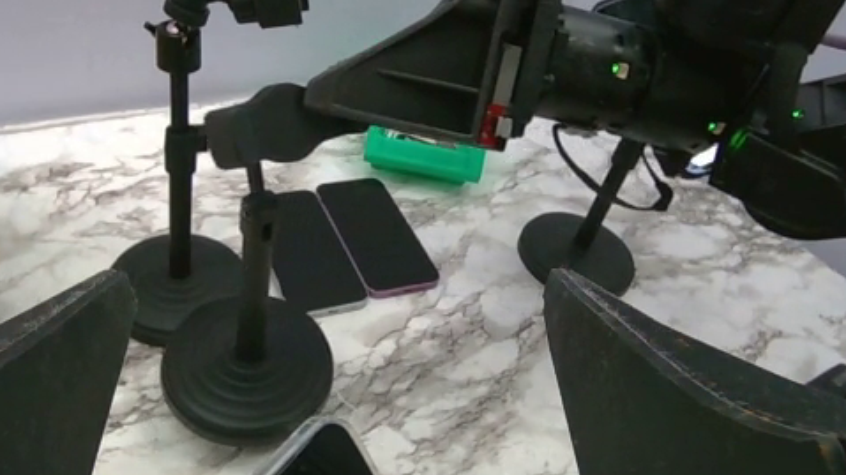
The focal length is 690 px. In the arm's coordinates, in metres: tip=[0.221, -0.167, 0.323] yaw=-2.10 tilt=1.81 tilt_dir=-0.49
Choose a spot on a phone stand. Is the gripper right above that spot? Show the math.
Phone stand: at (181, 271)
Going straight down, the gripper lands: below the picture
Offset right in the picture ≈ -0.092 m
Offset up in the picture ≈ 0.286 m
Picture right, in the arm's axes = (cos(yaw), sin(yaw)) = (cos(-2.10), sin(-2.10)) = (-0.505, -0.863)
Picture up, in the arm's axes = (-sin(yaw), cos(yaw)) = (0.863, -0.505)
Move = offset right * picture right + offset up * picture up = -0.092 * (-0.505, -0.863) + 0.286 * (0.863, -0.505) = (0.293, -0.065) m
Target = tip + move = (0.221, -0.167) + (0.293, -0.065) = (0.514, -0.232) m
Distance to move = sqrt(0.293^2 + (-0.065)^2) = 0.300 m
Lined up (within 0.02 m)? 0.300 >= 0.02, so no
